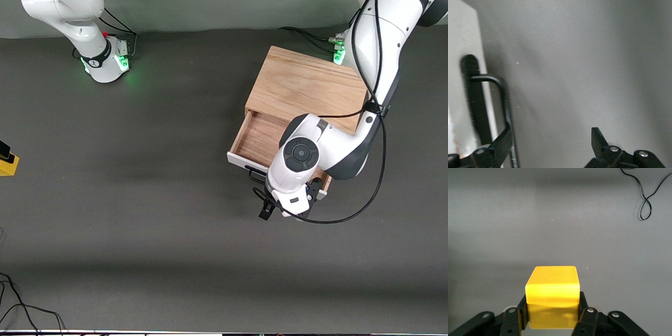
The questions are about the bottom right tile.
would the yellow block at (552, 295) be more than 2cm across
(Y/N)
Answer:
Y
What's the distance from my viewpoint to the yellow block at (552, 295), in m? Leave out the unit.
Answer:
0.129
